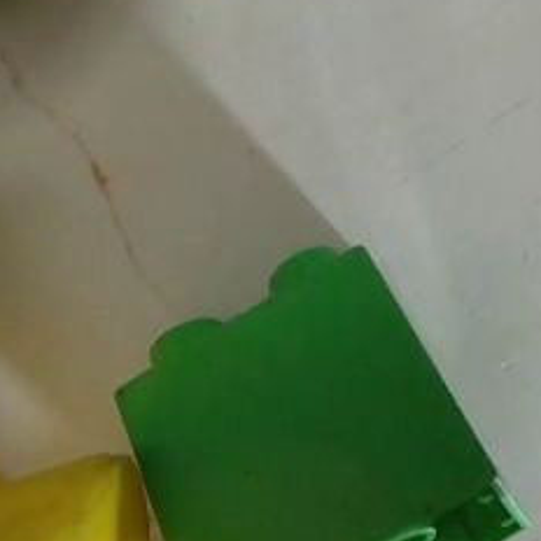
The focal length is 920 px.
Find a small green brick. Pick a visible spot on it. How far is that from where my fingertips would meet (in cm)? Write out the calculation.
Where the fingertips would meet: at (387, 493), depth ≈ 9.4 cm
Small green brick: at (320, 481), depth ≈ 8.6 cm
Ahead = object depth - fingertip depth = 8.6 - 9.4 = -0.8 cm
Right of the fingertips ≈ -0.6 cm
Down from the fingertips ≈ -0.4 cm
Distance = √(ahead² + right² + down²) = √((-0.8)² + (-0.6)² + (-0.4)²) = 1.1 cm
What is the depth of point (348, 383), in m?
0.090
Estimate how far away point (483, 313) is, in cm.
11.5
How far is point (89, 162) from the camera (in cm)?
10.5
